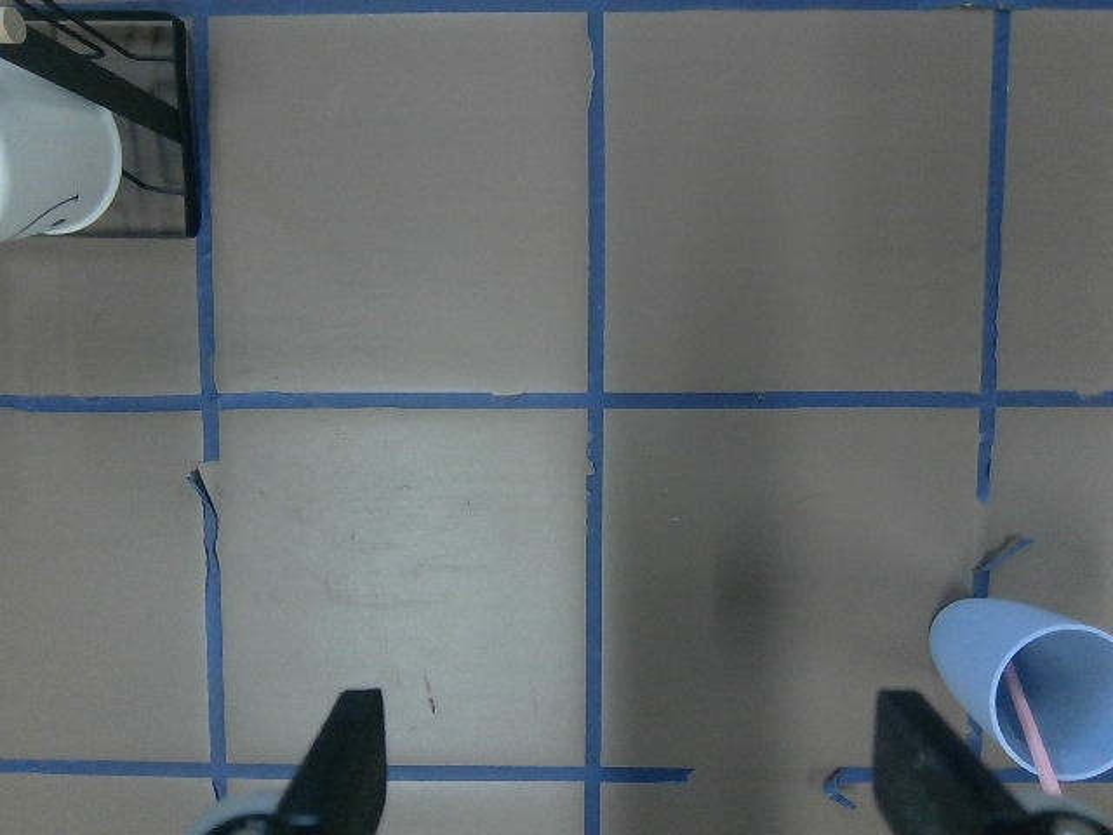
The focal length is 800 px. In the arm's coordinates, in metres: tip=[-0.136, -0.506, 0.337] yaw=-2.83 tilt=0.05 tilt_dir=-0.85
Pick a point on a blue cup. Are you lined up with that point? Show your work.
Blue cup: pixel (1061, 656)
Going straight down, the gripper lands at: (593, 479)
Error right in the image ≈ 0.271 m
Error up in the image ≈ -0.102 m
Image right, in the arm's axes = (cos(yaw), sin(yaw)) = (cos(-2.83), sin(-2.83)) = (-0.952, -0.307)
Image up, in the arm's axes = (-sin(yaw), cos(yaw)) = (0.307, -0.952)
Move = error right * image right + error up * image up = 0.271 * (-0.952, -0.307) + (-0.102) * (0.307, -0.952) = (-0.289, 0.014) m
Target = tip + move = (-0.136, -0.506) + (-0.289, 0.014) = (-0.425, -0.492) m
Length of the move = sqrt((-0.289)^2 + 0.014^2) = 0.289 m
Lined up (within 0.02 m)? 0.289 >= 0.02, so no
